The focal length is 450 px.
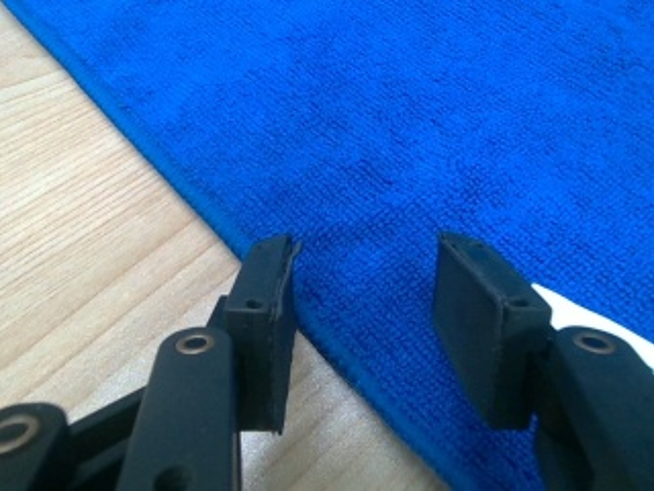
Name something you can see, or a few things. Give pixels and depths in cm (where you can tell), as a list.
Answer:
- cloth (499,123): 13.4 cm
- label (634,342)

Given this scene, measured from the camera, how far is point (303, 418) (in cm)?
10.2

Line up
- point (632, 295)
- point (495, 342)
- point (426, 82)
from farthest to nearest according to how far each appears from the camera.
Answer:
point (426, 82) → point (632, 295) → point (495, 342)

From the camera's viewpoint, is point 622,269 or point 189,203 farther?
point 189,203

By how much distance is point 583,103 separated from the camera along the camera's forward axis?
128mm

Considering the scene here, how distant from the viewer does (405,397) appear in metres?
0.102

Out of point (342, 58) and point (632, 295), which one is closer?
point (632, 295)

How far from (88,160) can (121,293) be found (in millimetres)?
49

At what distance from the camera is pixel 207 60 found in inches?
6.02

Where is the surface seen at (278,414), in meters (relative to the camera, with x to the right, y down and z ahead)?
(-0.008, 0.029, 0.075)

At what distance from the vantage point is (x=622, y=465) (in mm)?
47

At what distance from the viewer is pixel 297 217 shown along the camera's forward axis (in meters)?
0.124

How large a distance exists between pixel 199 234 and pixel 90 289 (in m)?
0.032

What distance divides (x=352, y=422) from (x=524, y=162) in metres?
0.086

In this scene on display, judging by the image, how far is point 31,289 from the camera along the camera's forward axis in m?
0.119

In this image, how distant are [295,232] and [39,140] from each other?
0.094m

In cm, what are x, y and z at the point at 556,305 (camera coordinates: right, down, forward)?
(4.9, 1.3, 9.4)

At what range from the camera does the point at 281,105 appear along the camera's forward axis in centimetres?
14.2
